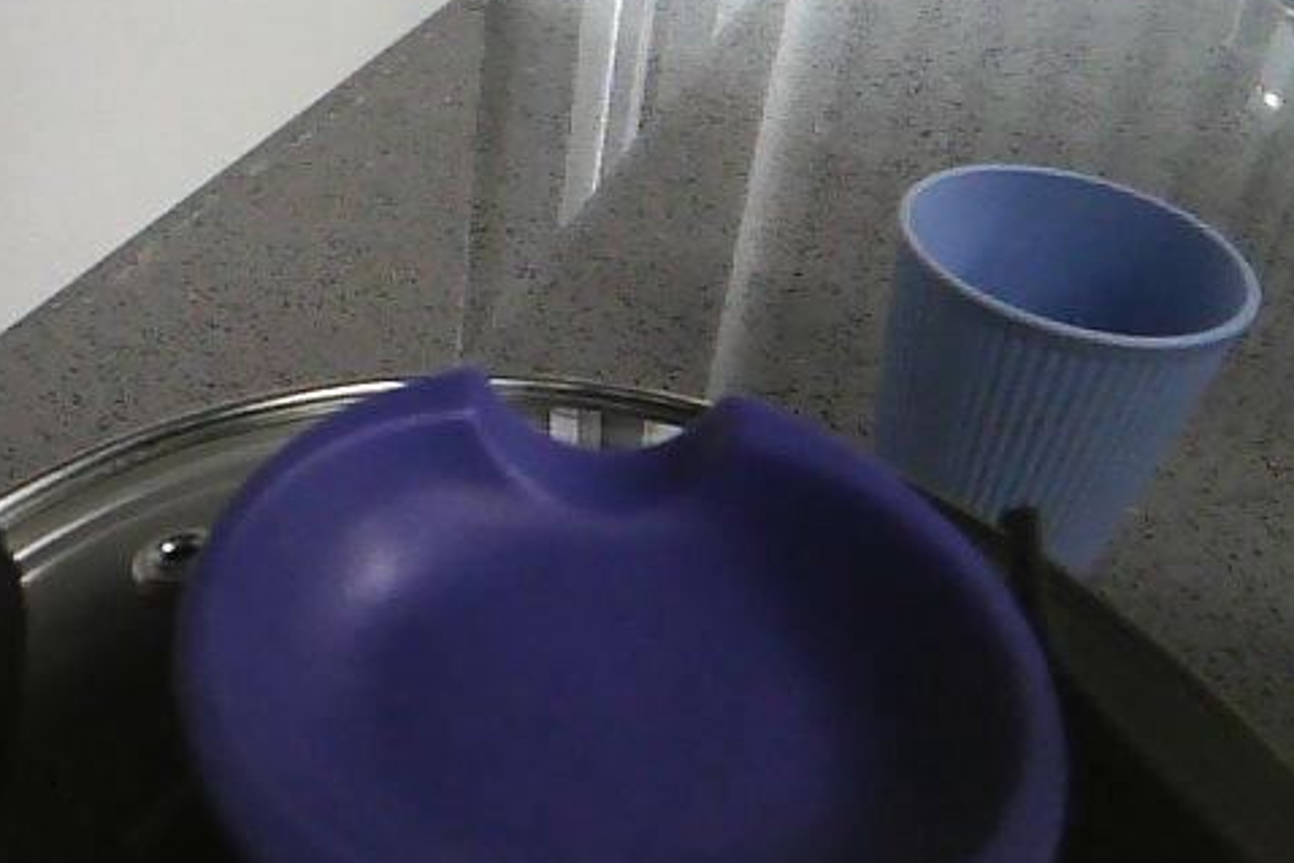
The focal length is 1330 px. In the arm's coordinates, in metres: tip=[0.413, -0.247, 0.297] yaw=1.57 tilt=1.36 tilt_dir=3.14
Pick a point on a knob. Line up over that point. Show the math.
Knob: at (626, 696)
Spot straight below the gripper: (459, 630)
Offset right in the image ≈ 0.011 m
Offset up in the image ≈ -0.018 m
Image right, in the arm's axes = (cos(yaw), sin(yaw)) = (cos(1.57), sin(1.57)) = (0.001, 1.000)
Image up, in the arm's axes = (-sin(yaw), cos(yaw)) = (-1.000, 0.001)
Move = offset right · image right + offset up · image up = 0.011 · (0.001, 1.000) + (-0.018) · (-1.000, 0.001) = (0.018, 0.011) m
New position = tip + move = (0.413, -0.247) + (0.018, 0.011) = (0.431, -0.236) m
Length of the move = √(0.018² + 0.011²) = 0.021 m
Lined up already (within 0.02 m)? 0.021 ≥ 0.02, so no
